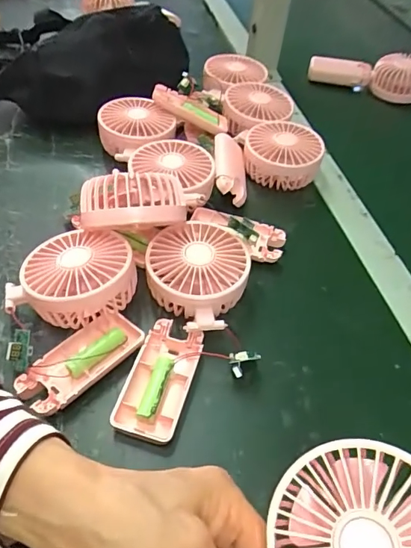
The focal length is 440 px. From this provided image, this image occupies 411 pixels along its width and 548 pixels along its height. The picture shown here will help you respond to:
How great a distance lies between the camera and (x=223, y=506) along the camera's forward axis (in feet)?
0.73

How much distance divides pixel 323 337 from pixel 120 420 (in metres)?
0.18

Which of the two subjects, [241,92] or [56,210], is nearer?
[56,210]

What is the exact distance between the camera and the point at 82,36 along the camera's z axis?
52.3 centimetres

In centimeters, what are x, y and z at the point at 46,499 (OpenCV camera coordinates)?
(-7.6, 10.8, 21.2)

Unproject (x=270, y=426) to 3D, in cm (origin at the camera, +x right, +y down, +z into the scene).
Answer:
(4.8, 11.2, 32.6)

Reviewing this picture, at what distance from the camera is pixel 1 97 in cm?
53.7

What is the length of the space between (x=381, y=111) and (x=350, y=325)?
502 millimetres

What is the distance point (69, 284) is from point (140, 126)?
23.8cm

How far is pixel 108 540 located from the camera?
7.71 inches

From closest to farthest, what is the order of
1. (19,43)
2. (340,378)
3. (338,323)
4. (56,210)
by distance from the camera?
(340,378) → (338,323) → (56,210) → (19,43)

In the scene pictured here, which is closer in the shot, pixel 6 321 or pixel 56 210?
pixel 6 321

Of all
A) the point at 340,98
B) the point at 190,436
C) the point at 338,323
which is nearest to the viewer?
the point at 190,436

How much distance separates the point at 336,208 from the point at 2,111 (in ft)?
1.39

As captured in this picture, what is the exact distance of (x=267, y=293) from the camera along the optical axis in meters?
0.41

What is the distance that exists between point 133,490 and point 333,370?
207 millimetres

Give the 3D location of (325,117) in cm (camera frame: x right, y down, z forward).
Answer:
(20.9, -27.3, 77.0)

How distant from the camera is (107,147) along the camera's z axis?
0.51 metres

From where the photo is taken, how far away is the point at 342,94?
715mm

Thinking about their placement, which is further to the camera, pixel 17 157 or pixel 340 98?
pixel 340 98

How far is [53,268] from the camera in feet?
1.13

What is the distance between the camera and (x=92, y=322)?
0.36 meters

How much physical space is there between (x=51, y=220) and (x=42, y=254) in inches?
3.86
